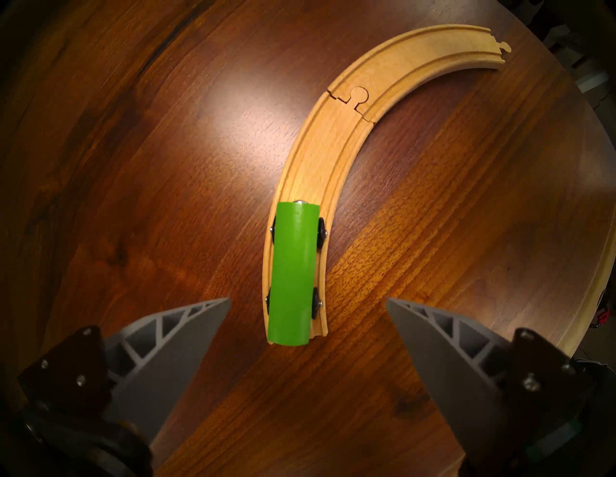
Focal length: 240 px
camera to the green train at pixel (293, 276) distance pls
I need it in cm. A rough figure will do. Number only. 13
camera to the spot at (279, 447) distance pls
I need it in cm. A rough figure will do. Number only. 16
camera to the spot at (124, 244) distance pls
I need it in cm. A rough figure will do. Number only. 16
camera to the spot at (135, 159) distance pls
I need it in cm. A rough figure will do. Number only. 16
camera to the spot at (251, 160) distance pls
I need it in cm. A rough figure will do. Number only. 16
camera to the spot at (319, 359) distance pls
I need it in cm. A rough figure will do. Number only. 16
